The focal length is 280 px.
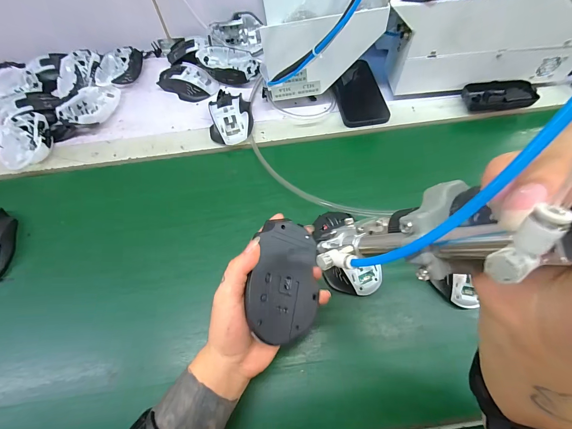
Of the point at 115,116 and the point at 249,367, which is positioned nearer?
the point at 249,367

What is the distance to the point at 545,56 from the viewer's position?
45.5 cm

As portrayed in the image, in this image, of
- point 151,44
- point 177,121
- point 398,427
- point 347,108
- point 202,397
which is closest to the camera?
point 202,397

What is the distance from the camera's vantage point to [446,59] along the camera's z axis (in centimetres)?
43.9

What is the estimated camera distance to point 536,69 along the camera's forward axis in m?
0.470

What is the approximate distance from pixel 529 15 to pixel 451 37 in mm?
105

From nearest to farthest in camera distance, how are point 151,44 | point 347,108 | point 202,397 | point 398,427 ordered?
1. point 202,397
2. point 398,427
3. point 151,44
4. point 347,108

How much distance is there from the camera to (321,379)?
327 mm

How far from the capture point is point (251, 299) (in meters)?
0.247

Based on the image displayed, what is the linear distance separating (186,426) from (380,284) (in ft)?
0.826

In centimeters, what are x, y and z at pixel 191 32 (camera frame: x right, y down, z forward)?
(-18.9, -36.4, 56.7)

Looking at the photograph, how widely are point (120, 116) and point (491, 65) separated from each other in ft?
2.105

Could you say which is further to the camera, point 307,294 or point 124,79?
point 124,79

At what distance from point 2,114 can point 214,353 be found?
1.903ft

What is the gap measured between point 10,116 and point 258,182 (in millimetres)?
450

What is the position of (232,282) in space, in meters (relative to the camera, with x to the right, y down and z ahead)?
(-0.046, 0.059, 0.244)

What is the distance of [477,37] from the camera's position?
40.6 centimetres

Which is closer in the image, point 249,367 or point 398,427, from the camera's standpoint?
point 249,367

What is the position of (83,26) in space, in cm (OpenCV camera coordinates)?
(-39.1, -36.4, 54.9)

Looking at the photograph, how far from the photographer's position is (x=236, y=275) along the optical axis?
24.5 centimetres

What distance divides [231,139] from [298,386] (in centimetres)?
36.4

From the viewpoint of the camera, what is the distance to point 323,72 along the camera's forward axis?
455mm

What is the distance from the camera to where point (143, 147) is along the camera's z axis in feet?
1.601
